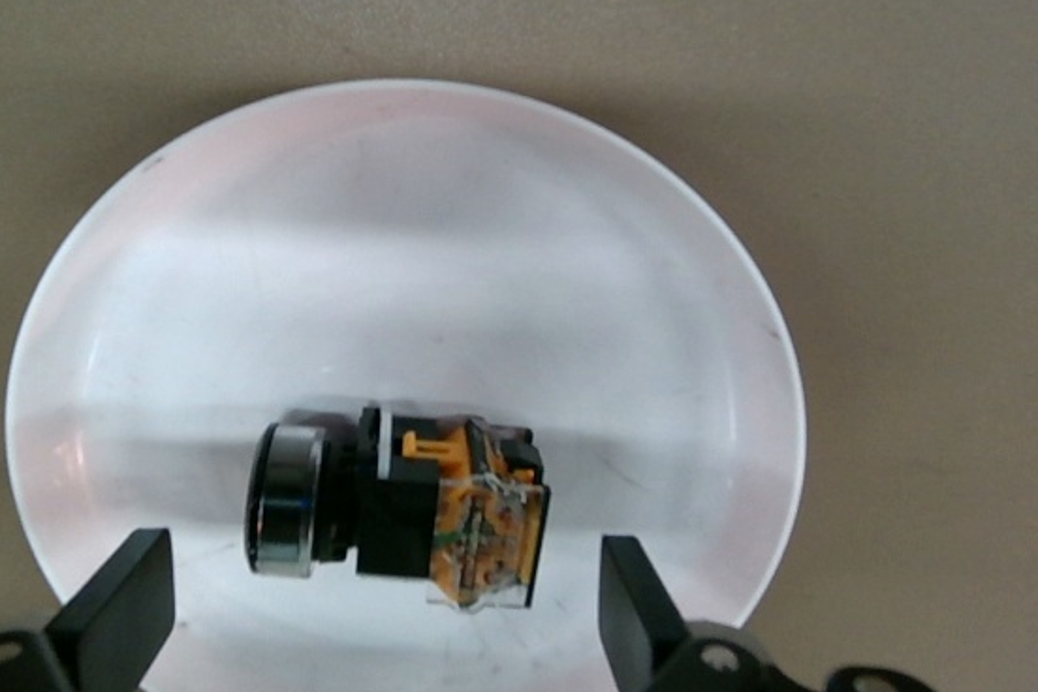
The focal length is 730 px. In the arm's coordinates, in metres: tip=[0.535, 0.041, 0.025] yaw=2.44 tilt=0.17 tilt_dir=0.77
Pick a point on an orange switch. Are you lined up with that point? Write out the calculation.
Orange switch: pixel (399, 514)
Spot straight below the gripper: (393, 551)
Gap right in the picture: about 0.002 m
Gap up in the picture: about 0.011 m
Picture right, in the arm's axes = (cos(yaw), sin(yaw)) = (cos(2.44), sin(2.44)) = (-0.764, 0.645)
Picture up, in the arm's axes = (-sin(yaw), cos(yaw)) = (-0.645, -0.764)
Move = gap right * picture right + gap up * picture up = 0.002 * (-0.764, 0.645) + 0.011 * (-0.645, -0.764) = (-0.009, -0.007) m
Goal = tip + move = (0.535, 0.041) + (-0.009, -0.007) = (0.526, 0.034) m
Distance to move = sqrt((-0.009)^2 + (-0.007)^2) = 0.011 m
Lined up (within 0.02 m)? 0.011 < 0.02, so yes
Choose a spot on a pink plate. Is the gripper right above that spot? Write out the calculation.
Pink plate: pixel (399, 266)
Spot straight below the gripper: (393, 551)
Gap right in the picture: about 0.002 m
Gap up in the picture: about 0.059 m
Picture right, in the arm's axes = (cos(yaw), sin(yaw)) = (cos(2.44), sin(2.44)) = (-0.764, 0.645)
Picture up, in the arm's axes = (-sin(yaw), cos(yaw)) = (-0.645, -0.764)
Move = gap right * picture right + gap up * picture up = 0.002 * (-0.764, 0.645) + 0.059 * (-0.645, -0.764) = (-0.040, -0.044) m
Goal = tip + move = (0.535, 0.041) + (-0.040, -0.044) = (0.495, -0.003) m
Distance to move = sqrt((-0.040)^2 + (-0.044)^2) = 0.059 m
Lined up (within 0.02 m)? 0.059 >= 0.02, so no
